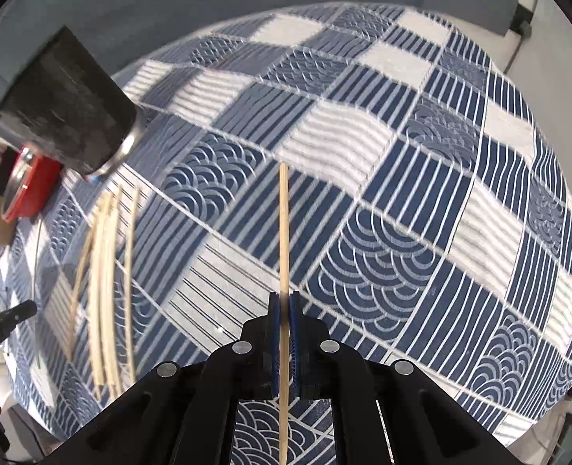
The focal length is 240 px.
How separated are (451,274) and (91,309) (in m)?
0.309

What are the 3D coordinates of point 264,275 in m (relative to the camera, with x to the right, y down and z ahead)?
(-0.014, 0.029, 0.158)

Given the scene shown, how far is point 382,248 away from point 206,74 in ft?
0.861

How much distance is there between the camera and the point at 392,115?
180mm

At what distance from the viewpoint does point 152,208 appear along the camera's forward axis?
0.186 m

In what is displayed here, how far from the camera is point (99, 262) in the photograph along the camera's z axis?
0.179m

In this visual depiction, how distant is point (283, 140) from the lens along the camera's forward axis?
18.6 cm

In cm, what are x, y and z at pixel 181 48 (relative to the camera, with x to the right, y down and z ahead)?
(-15.5, -28.3, 26.3)

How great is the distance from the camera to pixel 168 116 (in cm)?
21.7

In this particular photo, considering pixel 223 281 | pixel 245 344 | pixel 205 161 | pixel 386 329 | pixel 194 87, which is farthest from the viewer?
pixel 194 87

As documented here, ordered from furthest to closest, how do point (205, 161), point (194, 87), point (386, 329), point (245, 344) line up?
point (194, 87) → point (205, 161) → point (386, 329) → point (245, 344)

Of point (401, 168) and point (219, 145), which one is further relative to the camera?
point (219, 145)

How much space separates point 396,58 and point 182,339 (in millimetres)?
349

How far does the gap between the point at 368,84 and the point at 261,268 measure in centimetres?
19.6

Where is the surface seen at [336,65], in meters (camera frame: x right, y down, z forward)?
(0.055, -0.176, 0.207)

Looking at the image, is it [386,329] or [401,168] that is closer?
[386,329]

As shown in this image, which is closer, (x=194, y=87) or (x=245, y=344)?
(x=245, y=344)

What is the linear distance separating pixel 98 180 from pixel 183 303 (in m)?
0.182

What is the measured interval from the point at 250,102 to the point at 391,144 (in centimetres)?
13.3

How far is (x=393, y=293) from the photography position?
0.469 feet

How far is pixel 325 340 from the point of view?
0.085 metres

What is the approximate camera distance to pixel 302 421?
12.4 centimetres

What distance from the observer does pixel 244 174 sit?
0.181 m
